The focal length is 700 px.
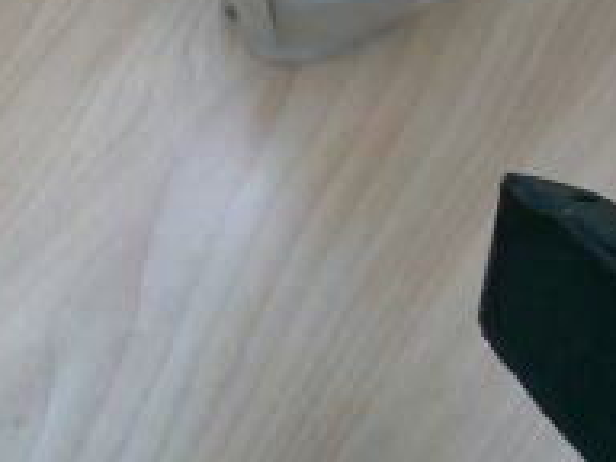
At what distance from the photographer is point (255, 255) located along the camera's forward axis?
19.6cm

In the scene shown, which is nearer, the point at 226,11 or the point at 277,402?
the point at 277,402

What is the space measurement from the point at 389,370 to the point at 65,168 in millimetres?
116

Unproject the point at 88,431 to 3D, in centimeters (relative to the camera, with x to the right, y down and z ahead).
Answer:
(-5.8, 5.3, 17.7)

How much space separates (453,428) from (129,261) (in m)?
0.10

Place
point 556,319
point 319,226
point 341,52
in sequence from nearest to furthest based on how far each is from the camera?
point 556,319 → point 319,226 → point 341,52

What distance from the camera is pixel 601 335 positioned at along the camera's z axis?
89mm

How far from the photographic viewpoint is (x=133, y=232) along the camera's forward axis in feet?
0.66

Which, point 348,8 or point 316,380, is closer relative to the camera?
point 316,380

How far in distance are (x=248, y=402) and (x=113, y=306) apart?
4.8cm

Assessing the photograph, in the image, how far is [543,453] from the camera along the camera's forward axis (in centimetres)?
17.2

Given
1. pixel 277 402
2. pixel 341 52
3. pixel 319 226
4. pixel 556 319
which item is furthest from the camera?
pixel 341 52

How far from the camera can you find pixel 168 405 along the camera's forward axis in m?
0.18

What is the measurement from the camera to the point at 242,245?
198 mm

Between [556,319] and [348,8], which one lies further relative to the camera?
[348,8]

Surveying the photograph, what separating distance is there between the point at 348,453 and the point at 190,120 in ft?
0.36

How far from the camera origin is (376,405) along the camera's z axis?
0.583ft

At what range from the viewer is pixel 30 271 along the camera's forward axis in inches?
7.80

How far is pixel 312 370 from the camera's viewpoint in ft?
0.60

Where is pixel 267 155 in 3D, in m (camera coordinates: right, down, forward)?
(-0.013, -0.023, 0.210)

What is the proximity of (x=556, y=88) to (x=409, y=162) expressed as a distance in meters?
0.05

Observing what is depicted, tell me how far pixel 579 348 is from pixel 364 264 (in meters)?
0.10

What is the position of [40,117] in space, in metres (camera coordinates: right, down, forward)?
(-0.090, -0.038, 0.222)
